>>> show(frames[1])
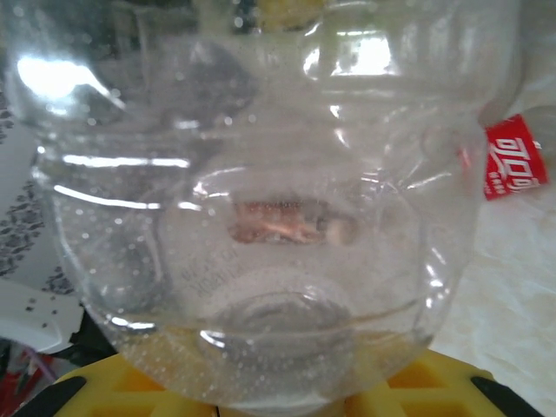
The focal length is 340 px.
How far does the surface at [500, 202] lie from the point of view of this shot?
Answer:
I'd say 308 mm.
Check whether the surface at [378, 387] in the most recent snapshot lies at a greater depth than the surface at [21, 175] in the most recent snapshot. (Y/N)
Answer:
N
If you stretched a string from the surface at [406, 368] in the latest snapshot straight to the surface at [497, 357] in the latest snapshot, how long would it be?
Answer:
The distance is about 251 mm.
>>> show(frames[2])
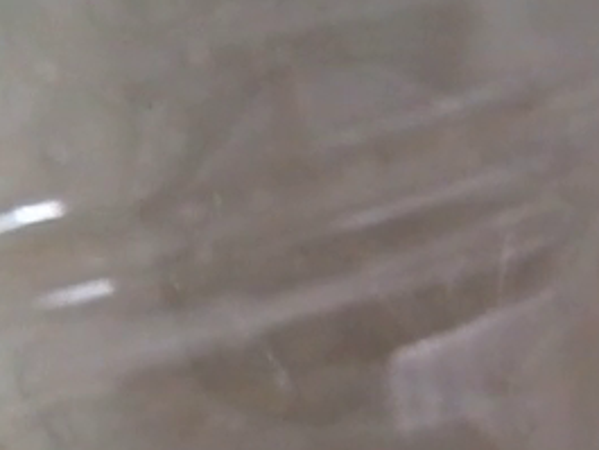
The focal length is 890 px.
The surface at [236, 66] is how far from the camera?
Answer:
Roughly 88 mm from the viewpoint.
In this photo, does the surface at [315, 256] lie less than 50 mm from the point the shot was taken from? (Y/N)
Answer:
N
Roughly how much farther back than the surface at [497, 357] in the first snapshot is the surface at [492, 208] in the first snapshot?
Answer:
Approximately 50 mm.
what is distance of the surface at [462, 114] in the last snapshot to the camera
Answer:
The camera is 85 mm from the surface at [462, 114] in the last snapshot.
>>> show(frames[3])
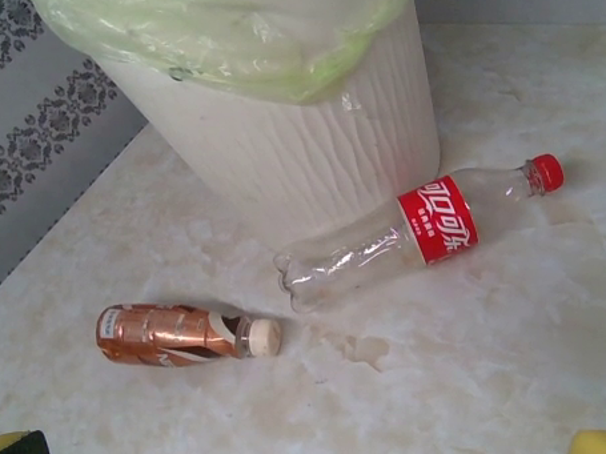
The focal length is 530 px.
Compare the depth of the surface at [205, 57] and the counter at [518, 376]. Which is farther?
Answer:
The counter at [518, 376] is further away.
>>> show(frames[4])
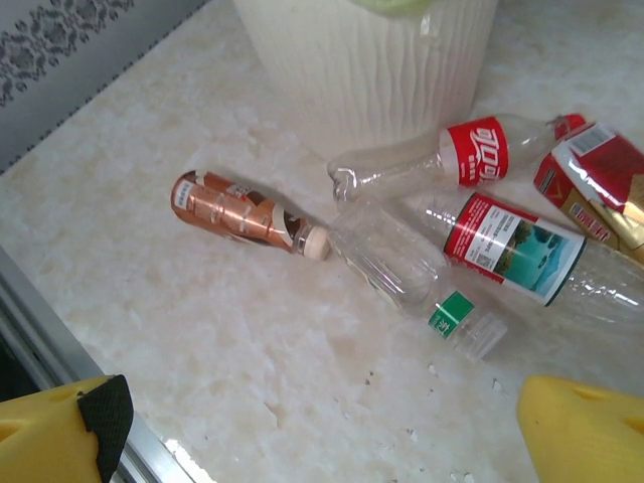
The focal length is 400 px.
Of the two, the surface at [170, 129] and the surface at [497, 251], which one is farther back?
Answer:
The surface at [170, 129], I'd say.
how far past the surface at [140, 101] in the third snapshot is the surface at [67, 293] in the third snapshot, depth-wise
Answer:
Around 251 mm, I think.
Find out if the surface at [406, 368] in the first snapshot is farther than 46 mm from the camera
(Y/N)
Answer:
Y
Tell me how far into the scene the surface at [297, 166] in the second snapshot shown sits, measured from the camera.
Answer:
88 mm from the camera.
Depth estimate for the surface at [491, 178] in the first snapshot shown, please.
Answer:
I'd estimate 277 mm.
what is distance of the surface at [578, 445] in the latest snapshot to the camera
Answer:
Close to 73 mm.
